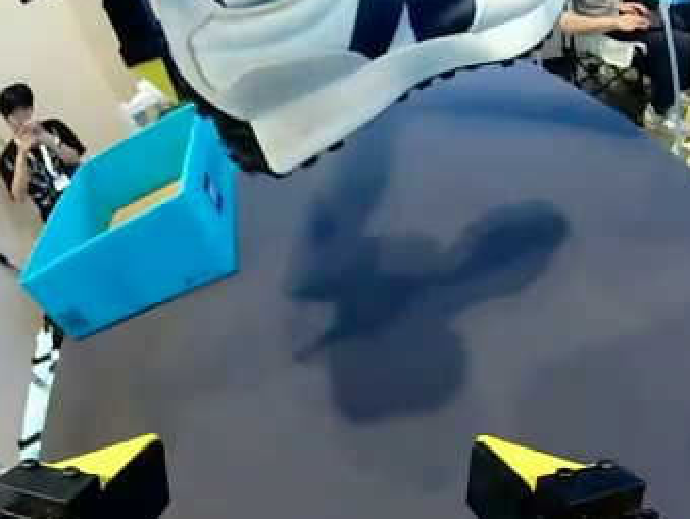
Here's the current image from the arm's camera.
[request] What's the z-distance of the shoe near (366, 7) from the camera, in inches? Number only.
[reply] 7.7
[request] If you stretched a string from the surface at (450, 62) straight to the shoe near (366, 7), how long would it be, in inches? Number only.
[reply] 2.4
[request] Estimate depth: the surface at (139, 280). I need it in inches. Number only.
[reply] 21.3
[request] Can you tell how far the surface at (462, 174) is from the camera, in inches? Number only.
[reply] 22.5
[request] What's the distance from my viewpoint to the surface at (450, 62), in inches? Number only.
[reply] 8.9
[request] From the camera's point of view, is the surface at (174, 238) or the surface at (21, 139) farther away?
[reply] surface at (21, 139)
